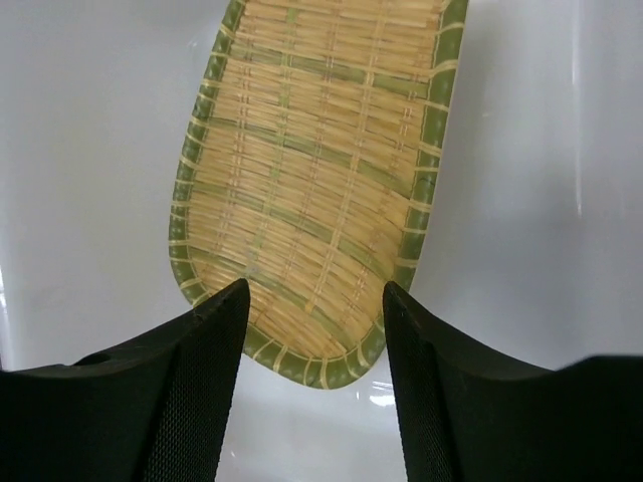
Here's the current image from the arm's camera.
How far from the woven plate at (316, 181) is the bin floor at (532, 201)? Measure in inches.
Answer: Looks like 4.4in.
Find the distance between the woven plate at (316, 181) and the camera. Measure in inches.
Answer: It's about 8.9in away.
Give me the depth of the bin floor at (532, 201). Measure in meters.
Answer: That's 0.186m.
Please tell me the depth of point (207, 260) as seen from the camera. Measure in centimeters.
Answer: Roughly 26.3cm from the viewpoint.
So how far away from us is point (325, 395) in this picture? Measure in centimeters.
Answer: About 26.0cm.
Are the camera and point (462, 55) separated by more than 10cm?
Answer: Yes.
